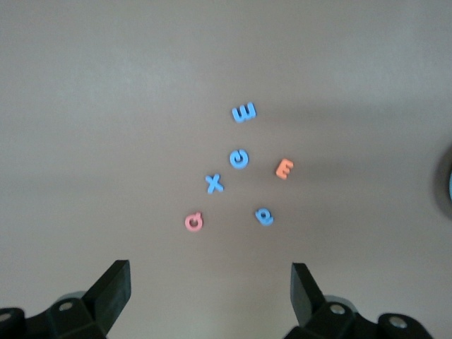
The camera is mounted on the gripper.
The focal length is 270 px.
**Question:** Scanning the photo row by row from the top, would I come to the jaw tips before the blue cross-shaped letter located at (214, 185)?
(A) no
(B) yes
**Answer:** A

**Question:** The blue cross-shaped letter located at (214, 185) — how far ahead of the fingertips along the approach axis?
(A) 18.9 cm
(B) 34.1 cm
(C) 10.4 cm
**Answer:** B

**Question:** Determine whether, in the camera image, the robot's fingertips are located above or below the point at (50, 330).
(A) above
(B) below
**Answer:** A

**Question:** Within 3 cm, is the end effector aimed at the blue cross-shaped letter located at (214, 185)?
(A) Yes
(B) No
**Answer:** A

